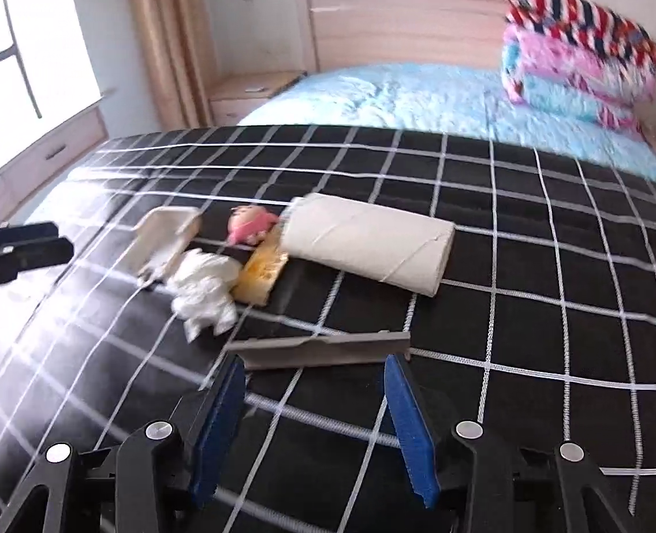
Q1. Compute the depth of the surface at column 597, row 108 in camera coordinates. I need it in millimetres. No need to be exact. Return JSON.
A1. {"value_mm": 958}

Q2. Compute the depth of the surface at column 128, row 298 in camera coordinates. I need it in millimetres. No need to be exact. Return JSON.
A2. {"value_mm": 234}

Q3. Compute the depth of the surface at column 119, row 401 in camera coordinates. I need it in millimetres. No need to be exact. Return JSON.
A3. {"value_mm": 176}

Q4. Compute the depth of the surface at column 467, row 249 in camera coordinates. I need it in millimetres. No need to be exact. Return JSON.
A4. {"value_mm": 225}

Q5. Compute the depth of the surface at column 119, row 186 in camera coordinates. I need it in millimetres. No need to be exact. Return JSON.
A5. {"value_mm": 365}

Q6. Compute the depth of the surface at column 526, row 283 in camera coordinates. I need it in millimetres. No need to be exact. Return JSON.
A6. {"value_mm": 200}

